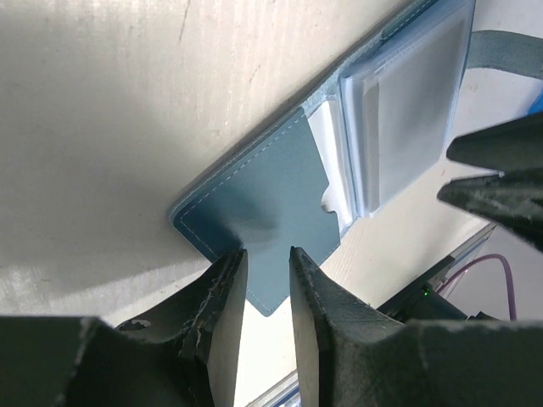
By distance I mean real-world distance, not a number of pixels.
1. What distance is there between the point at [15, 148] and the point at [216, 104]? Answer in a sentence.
The segment joining the point at [15, 148] and the point at [216, 104] has a length of 52 mm.
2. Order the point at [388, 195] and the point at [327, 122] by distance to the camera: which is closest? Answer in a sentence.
Looking at the point at [388, 195] and the point at [327, 122], what sits nearer the lens is the point at [327, 122].
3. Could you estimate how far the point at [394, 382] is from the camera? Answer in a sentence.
The picture puts the point at [394, 382] at a depth of 33 mm.
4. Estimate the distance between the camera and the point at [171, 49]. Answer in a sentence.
The point at [171, 49] lies at roughly 91 mm from the camera.
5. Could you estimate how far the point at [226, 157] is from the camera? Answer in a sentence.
The distance from the camera to the point at [226, 157] is 123 mm.
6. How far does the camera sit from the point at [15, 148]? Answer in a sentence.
The point at [15, 148] has a depth from the camera of 80 mm.
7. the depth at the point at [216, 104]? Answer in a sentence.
The z-distance from the camera to the point at [216, 104] is 109 mm.
